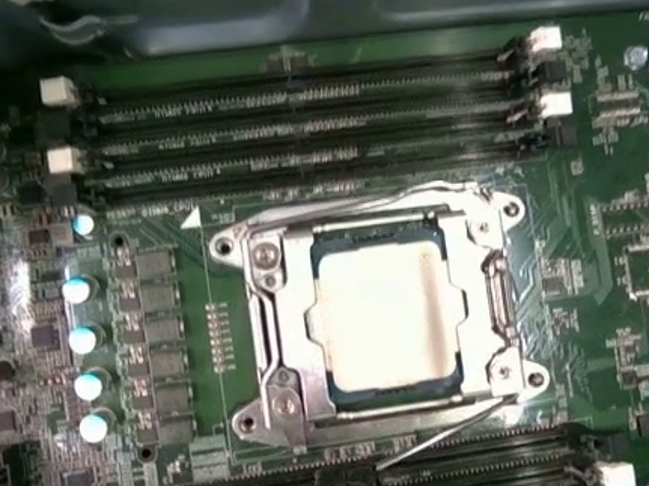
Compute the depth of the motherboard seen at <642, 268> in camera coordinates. around 8.0 in
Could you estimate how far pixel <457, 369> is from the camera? around 7.5 in
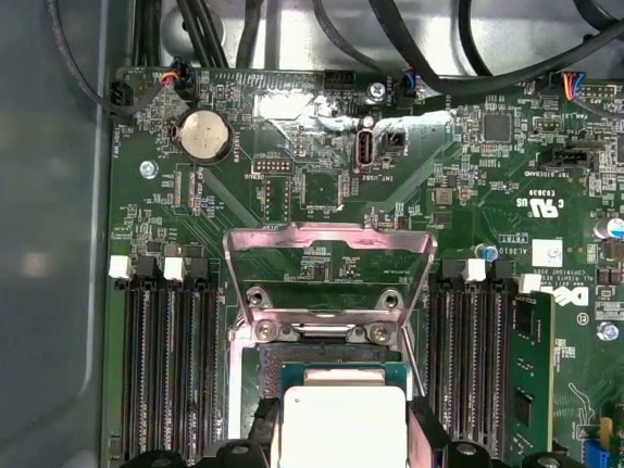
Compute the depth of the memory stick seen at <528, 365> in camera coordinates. around 6.3 in
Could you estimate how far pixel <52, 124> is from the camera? around 5.8 in
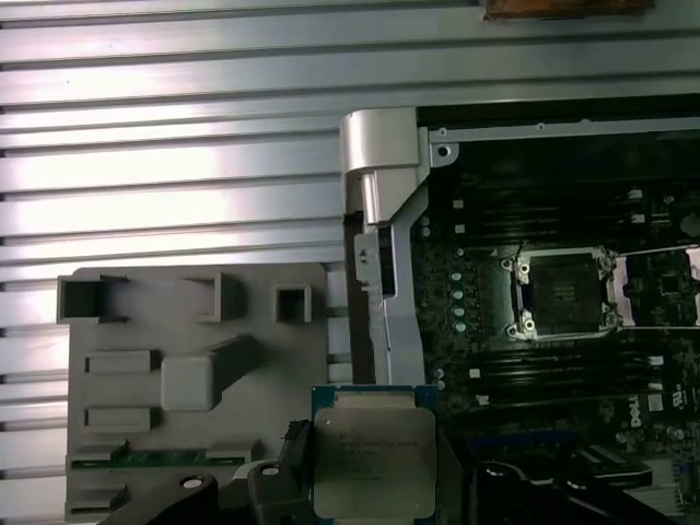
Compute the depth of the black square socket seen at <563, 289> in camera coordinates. around 14.1 in
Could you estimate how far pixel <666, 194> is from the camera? around 14.5 in
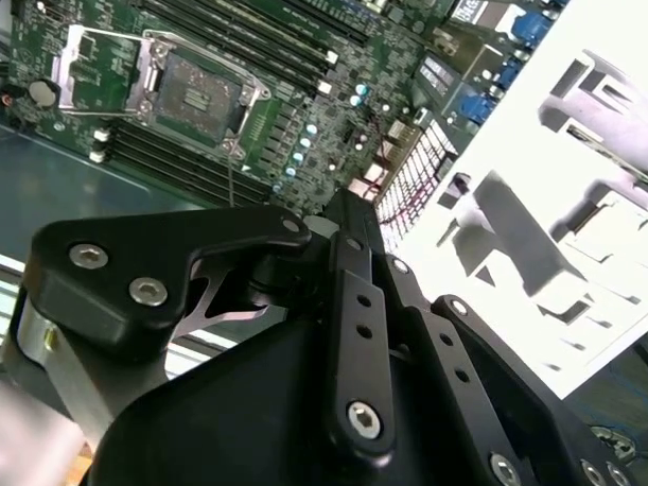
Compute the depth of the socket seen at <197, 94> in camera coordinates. around 13.0 in
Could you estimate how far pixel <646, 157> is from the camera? around 14.2 in
